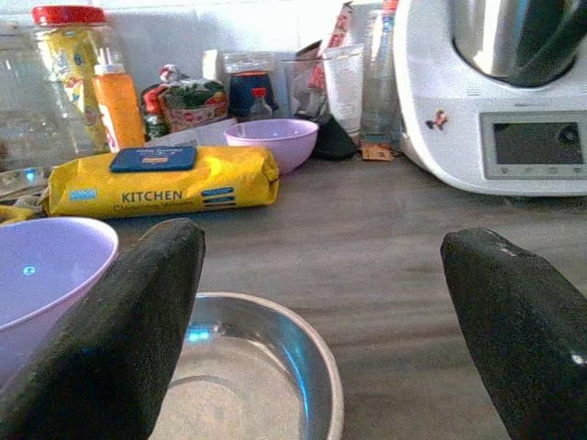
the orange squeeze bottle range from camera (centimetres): 51
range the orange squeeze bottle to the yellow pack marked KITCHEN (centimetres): 20
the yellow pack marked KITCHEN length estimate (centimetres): 24
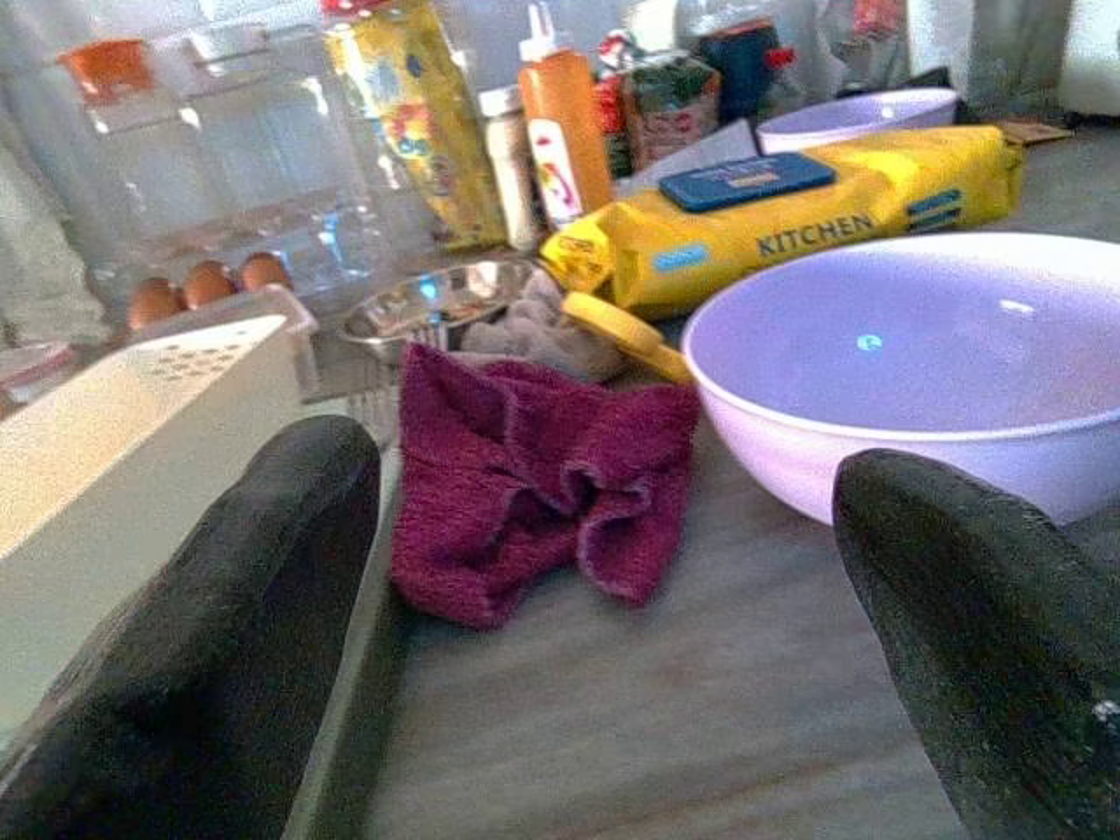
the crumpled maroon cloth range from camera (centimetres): 24
